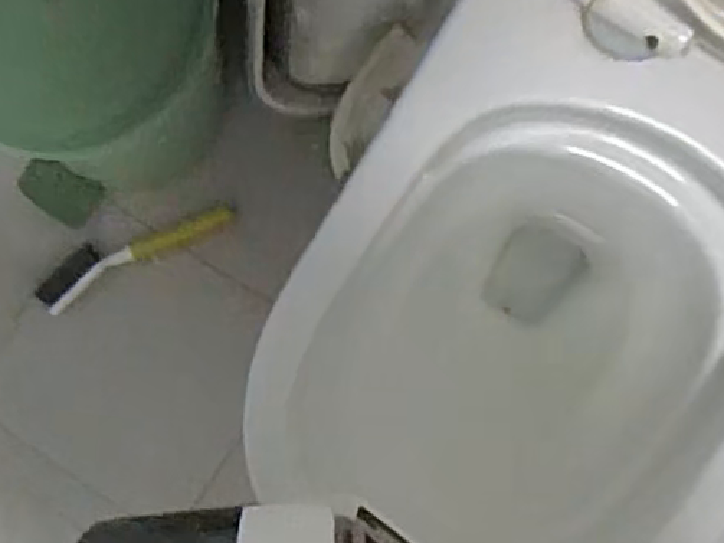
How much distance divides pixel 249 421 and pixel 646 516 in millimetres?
305

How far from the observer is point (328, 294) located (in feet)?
2.266

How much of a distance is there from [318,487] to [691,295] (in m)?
0.337

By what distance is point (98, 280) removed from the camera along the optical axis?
102.2 centimetres

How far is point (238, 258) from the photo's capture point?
1.048 metres

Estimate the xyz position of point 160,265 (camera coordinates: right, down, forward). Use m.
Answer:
(-0.237, -0.007, 1.037)

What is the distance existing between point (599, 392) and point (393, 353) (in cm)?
18.1

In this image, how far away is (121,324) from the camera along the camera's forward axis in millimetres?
1035

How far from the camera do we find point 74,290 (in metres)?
1.017

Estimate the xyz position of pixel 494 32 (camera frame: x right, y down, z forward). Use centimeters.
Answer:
(8.2, -16.0, 66.9)

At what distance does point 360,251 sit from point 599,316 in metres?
0.262

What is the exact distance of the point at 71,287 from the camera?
101.5 centimetres

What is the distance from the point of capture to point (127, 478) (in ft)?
3.413

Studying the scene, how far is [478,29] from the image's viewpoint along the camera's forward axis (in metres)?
0.666

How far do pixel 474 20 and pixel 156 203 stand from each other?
479 millimetres

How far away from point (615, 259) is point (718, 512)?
0.795ft

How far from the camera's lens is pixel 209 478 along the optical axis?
1047mm

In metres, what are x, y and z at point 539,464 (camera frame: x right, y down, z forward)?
(0.143, 0.166, 0.812)
